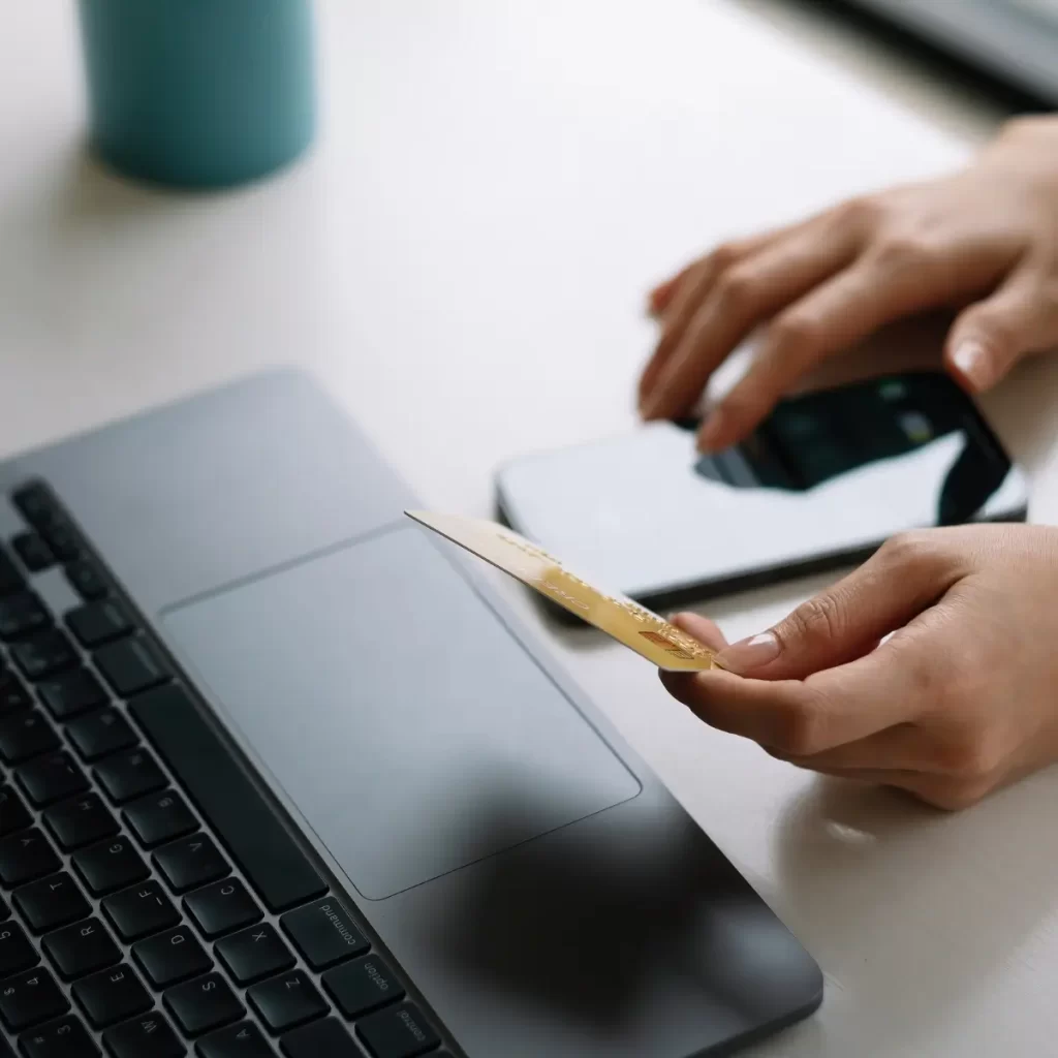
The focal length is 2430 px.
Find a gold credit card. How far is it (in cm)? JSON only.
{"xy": [573, 591], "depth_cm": 54.5}
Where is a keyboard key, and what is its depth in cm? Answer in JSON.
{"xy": [228, 800], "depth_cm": 57.4}
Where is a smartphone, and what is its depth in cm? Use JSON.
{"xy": [767, 490], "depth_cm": 66.3}
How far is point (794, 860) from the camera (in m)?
0.581
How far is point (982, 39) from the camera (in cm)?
87.0
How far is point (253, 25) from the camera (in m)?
0.756
